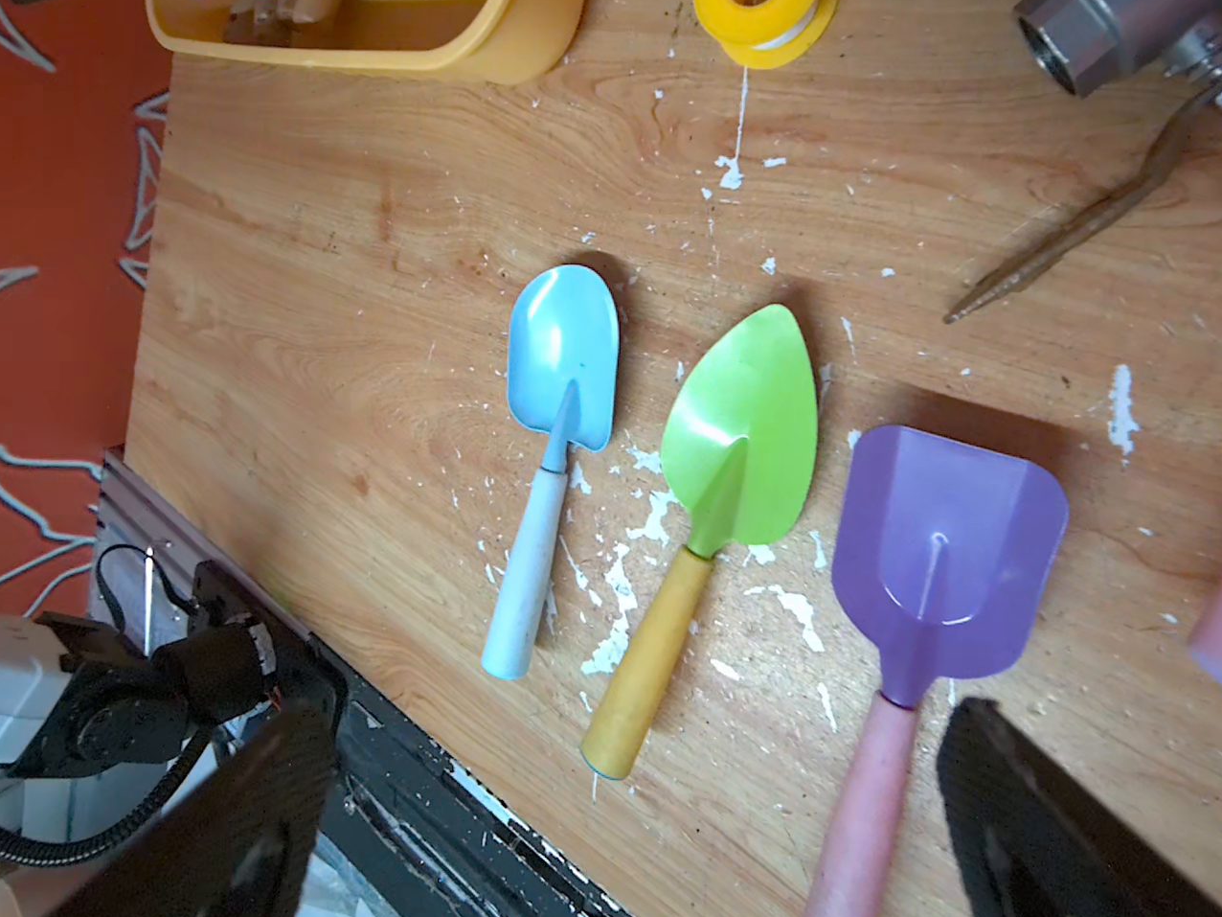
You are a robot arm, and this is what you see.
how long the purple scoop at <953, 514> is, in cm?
10
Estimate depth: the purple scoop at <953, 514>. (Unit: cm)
24
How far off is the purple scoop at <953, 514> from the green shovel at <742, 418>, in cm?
9
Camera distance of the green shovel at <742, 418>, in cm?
29
